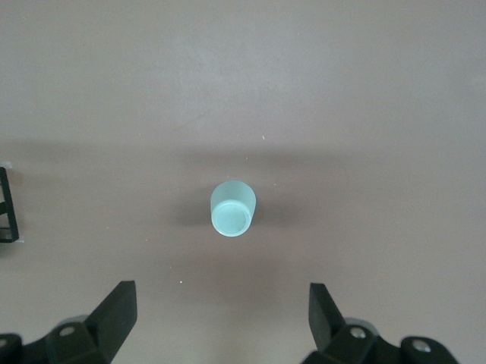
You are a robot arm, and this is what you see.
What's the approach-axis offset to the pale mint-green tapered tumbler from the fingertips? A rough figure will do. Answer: 26 cm.
